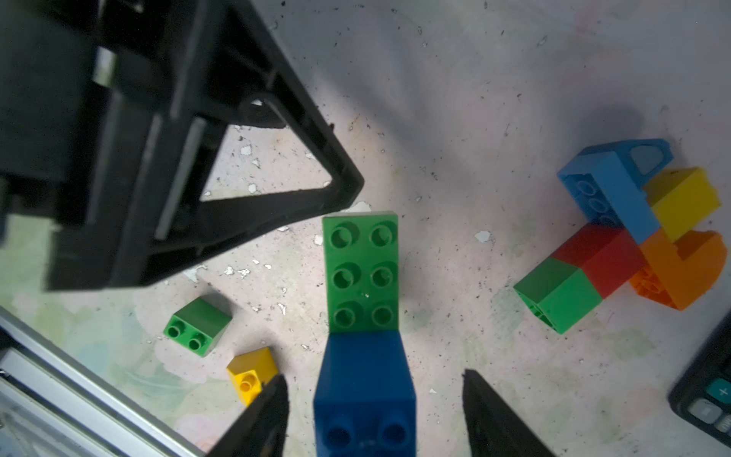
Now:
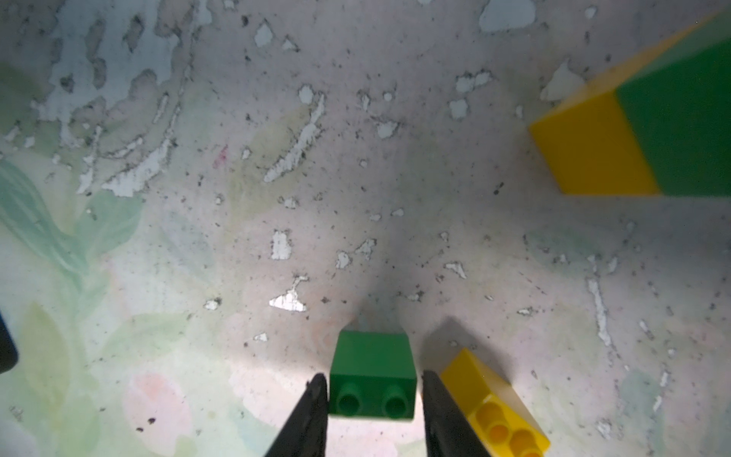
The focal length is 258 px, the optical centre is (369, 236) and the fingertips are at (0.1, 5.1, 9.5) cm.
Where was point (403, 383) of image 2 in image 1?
[202, 337]
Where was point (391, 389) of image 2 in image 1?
[195, 336]
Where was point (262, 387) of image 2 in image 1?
[150, 306]
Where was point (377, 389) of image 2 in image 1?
[189, 333]
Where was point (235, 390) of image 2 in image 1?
[134, 299]
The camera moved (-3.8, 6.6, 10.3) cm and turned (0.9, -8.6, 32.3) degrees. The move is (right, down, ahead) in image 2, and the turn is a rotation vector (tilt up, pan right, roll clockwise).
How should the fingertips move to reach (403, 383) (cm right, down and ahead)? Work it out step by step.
Match in image 1: (202, 337)
Lens distortion: small, but non-square pixels can throw off triangulation
Depth by eye ≈ 8.2 cm
Right of the camera ≈ 1.1 cm
Down from the camera ≈ 4.3 cm
Offset = (right, down, depth) - fingertips = (1.1, 4.3, 8.2) - (0.1, 5.1, 9.5) = (1.0, -0.8, -1.3) cm
Between the fingers? maybe
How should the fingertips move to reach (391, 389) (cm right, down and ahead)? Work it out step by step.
Match in image 1: (195, 336)
Lens distortion: small, but non-square pixels can throw off triangulation
Depth by eye ≈ 8.1 cm
Right of the camera ≈ 0.7 cm
Down from the camera ≈ 4.5 cm
Offset = (right, down, depth) - fingertips = (0.7, 4.5, 8.1) - (0.1, 5.1, 9.5) = (0.6, -0.6, -1.4) cm
Between the fingers? maybe
